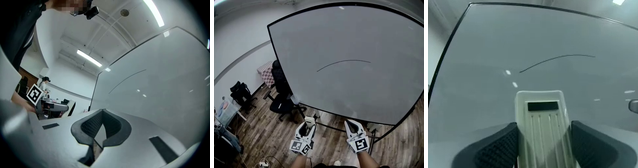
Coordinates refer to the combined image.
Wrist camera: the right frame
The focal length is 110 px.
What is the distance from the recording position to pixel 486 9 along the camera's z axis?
53.6 centimetres

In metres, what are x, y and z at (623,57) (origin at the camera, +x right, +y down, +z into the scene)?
(0.483, -0.130, 0.479)

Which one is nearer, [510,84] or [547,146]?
[547,146]

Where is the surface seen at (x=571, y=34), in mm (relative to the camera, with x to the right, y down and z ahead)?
(192, -245, 503)

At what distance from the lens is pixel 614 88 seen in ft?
1.40

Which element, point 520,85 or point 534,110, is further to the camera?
point 520,85

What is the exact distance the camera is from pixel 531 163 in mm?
88

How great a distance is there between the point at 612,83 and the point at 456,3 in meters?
3.37

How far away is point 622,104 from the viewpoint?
1.340ft

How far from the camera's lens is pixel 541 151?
92 mm

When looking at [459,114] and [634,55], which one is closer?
[459,114]

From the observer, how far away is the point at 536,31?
1.634 feet

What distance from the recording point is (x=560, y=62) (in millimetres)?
456

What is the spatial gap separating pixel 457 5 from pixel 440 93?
3.00 meters

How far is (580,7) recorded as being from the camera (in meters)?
2.25

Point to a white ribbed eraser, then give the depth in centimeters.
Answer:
(544, 149), 9.3 centimeters

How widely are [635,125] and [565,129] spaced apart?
1.744ft

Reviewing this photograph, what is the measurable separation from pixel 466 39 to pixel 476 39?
0.172 ft
